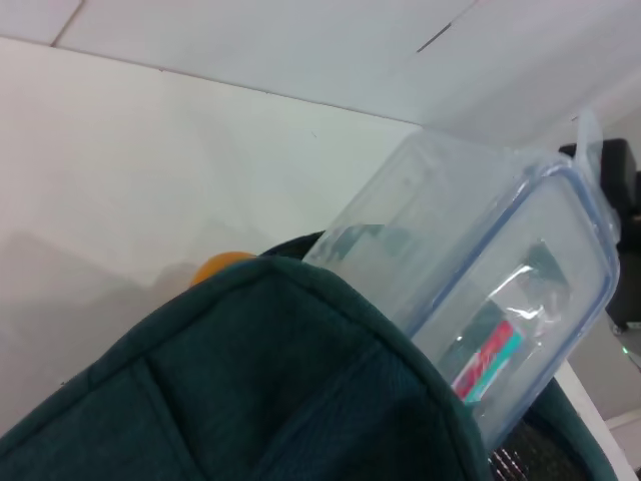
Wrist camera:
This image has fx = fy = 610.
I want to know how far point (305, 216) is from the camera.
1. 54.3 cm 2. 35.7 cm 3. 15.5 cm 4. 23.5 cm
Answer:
1
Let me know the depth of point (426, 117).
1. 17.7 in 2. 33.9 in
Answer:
2
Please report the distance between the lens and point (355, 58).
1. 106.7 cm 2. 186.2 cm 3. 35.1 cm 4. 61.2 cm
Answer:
4
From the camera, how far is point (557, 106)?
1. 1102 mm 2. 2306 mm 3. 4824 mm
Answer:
1
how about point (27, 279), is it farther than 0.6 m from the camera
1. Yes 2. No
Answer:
2
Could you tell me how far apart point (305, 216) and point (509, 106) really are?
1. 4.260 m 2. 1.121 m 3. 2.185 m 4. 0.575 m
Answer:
4
